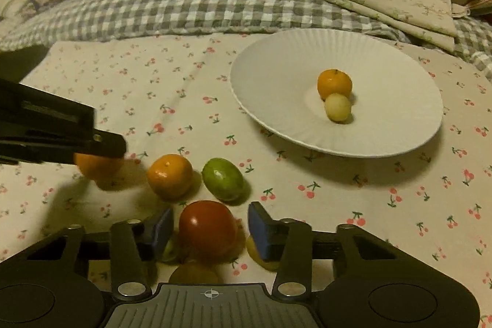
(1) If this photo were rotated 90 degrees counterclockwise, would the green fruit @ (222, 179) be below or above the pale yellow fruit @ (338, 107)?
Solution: Below.
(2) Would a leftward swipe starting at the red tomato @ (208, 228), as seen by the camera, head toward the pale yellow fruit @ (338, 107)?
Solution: No.
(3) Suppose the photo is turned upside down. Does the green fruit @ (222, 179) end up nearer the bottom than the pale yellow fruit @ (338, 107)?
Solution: No.
